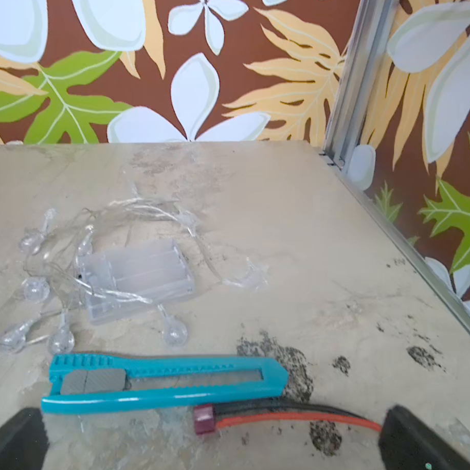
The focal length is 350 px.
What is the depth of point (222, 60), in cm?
44.8
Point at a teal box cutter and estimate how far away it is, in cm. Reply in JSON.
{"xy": [87, 378], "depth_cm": 19.9}
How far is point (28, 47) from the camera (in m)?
0.403
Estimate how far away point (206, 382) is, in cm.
20.9
